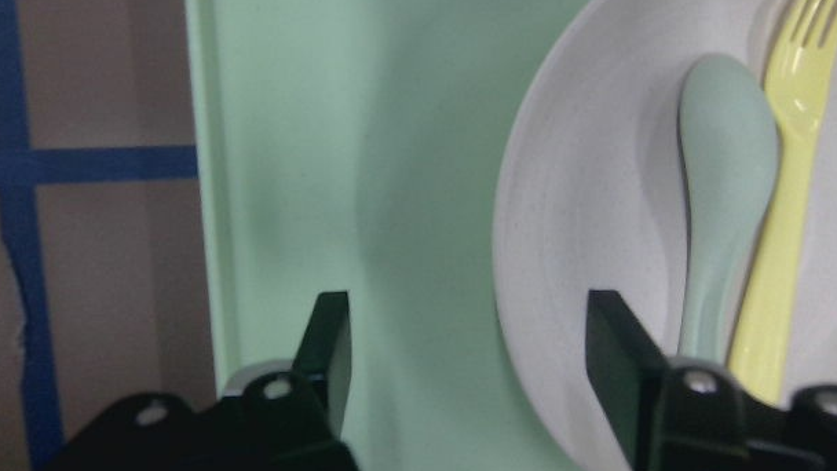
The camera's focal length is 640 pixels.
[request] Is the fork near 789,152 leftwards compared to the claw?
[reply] Nope.
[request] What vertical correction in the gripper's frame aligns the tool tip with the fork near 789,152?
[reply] In the end effector's frame, the vertical correction needed to align with the fork near 789,152 is 33 mm up.
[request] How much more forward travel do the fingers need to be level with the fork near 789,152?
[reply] The approach-axis offset between the TCP and the fork near 789,152 is 76 mm.
